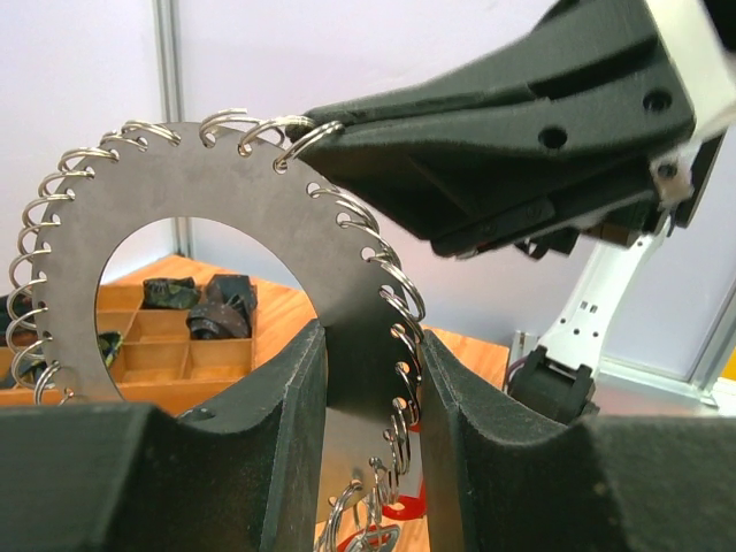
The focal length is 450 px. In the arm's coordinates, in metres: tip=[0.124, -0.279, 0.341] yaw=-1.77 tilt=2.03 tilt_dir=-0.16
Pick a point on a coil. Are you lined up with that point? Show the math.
Coil: pixel (50, 370)
Going straight down, the gripper lands at: (372, 335)
Error right in the picture ≈ -0.111 m
Error up in the picture ≈ -0.001 m
Picture right, in the arm's axes = (cos(yaw), sin(yaw)) = (cos(-1.77), sin(-1.77)) = (-0.198, -0.980)
Picture up, in the arm's axes = (-sin(yaw), cos(yaw)) = (0.980, -0.198)
Move = error right · picture right + error up · picture up = -0.111 · (-0.198, -0.980) + (-0.001) · (0.980, -0.198) = (0.021, 0.109) m
New position = tip + move = (0.124, -0.279) + (0.021, 0.109) = (0.145, -0.170) m
Distance to move = √(0.021² + 0.109²) = 0.111 m
Lined up (within 0.02 m)? 0.111 ≥ 0.02, so no
